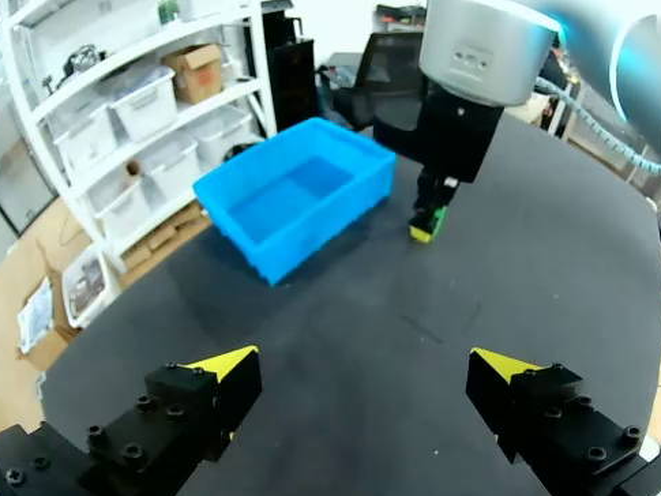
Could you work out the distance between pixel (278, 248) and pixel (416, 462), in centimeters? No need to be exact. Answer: About 25cm
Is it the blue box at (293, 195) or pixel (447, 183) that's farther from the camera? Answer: The blue box at (293, 195)
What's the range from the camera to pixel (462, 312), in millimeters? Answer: About 288mm
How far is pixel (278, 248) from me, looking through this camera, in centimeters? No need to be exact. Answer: About 30cm
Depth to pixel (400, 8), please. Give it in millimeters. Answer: About 1784mm
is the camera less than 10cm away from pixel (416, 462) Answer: Nope
